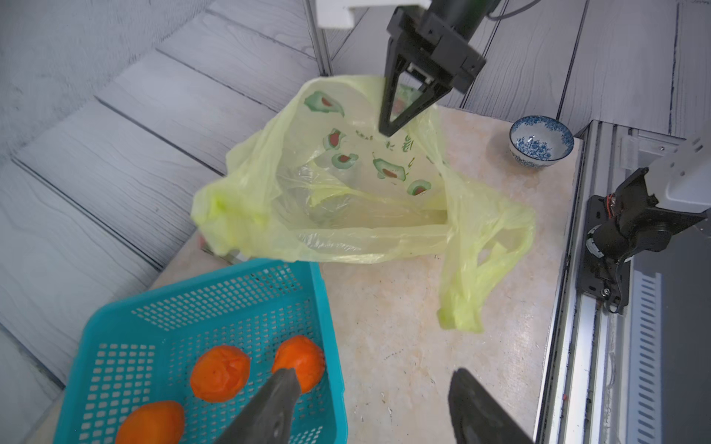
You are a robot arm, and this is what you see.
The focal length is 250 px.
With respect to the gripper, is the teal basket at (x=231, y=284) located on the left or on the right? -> Should be left.
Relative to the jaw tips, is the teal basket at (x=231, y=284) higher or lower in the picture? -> The teal basket at (x=231, y=284) is higher in the picture.
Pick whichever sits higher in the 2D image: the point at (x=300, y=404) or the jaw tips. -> The jaw tips are higher in the 2D image.
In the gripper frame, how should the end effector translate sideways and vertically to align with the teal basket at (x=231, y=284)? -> Move the gripper 206 mm left and 150 mm down.
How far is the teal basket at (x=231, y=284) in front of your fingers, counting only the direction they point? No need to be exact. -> Roughly 250 mm ahead of the tips.
